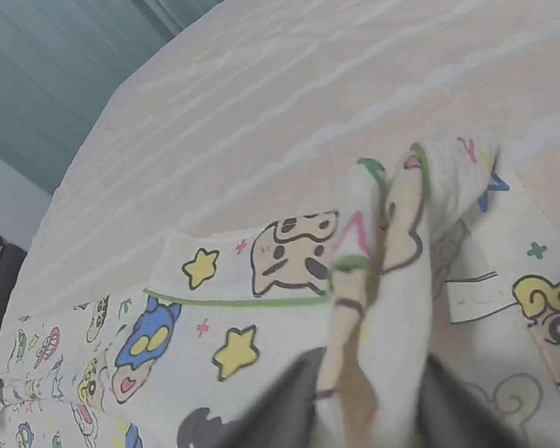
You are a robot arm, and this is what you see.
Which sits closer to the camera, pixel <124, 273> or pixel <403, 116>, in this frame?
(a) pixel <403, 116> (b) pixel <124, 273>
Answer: a
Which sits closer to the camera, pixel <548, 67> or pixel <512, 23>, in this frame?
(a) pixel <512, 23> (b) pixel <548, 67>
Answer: b
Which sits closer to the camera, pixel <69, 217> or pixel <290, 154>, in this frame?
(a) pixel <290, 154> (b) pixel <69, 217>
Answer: a
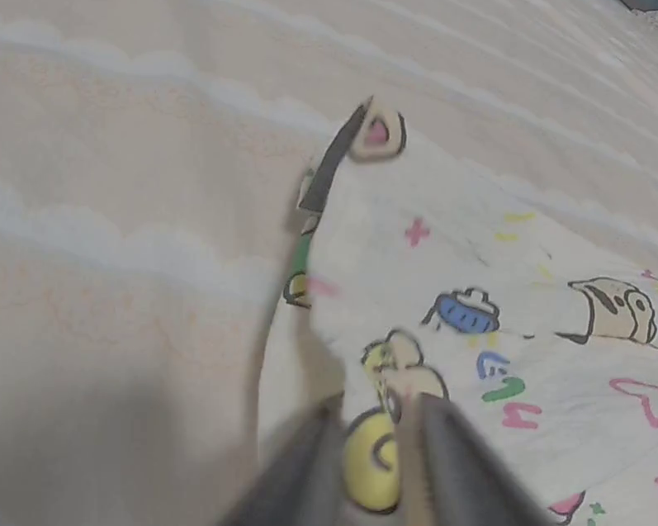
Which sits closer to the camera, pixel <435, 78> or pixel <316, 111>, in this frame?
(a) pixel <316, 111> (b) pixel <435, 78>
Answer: a
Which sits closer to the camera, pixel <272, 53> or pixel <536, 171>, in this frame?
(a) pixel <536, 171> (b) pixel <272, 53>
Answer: b
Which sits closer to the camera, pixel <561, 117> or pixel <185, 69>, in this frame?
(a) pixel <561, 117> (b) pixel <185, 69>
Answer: b
